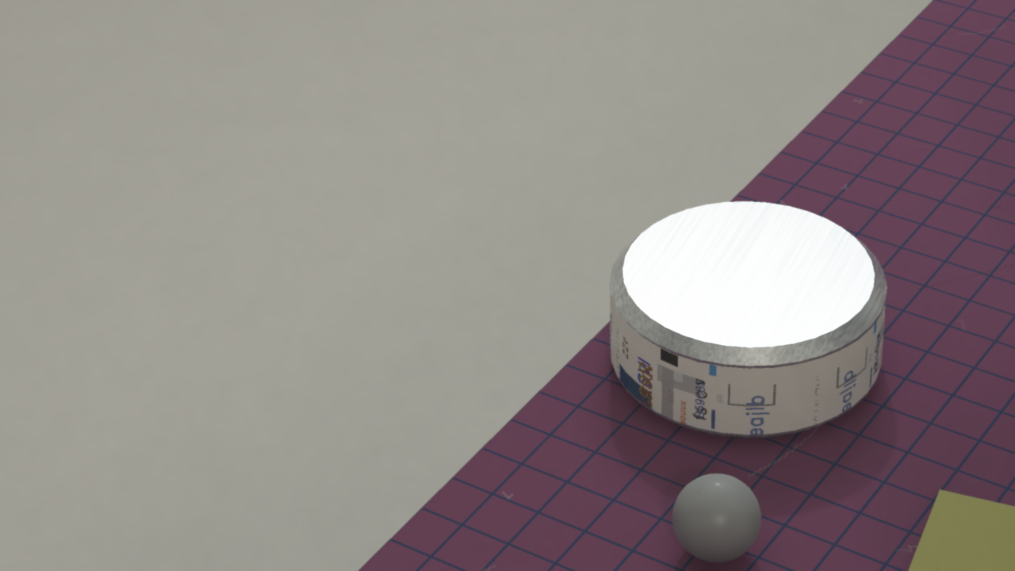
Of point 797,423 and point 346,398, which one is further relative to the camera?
point 346,398

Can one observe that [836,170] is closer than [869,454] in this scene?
No

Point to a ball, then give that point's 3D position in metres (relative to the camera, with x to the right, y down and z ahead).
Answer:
[716,518], at (0.058, 0.065, 0.672)

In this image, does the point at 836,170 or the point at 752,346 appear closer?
the point at 752,346

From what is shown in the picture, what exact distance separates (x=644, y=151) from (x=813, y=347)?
1.364 m

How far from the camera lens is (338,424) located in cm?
178.2

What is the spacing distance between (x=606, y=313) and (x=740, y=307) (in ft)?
3.793

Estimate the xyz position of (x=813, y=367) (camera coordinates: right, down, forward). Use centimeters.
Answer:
(9.1, 2.4, 71.5)

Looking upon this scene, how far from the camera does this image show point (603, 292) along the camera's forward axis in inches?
75.07

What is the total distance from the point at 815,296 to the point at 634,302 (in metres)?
0.055

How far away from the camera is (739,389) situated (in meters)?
0.716

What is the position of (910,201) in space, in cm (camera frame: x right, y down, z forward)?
(13.9, -2.9, 83.4)

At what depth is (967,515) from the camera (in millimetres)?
698

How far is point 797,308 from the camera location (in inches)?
28.60

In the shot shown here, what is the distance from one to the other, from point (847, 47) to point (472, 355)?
1.842ft

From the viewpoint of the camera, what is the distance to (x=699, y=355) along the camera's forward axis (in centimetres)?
71.4

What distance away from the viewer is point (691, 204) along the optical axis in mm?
2004

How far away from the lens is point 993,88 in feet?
2.929
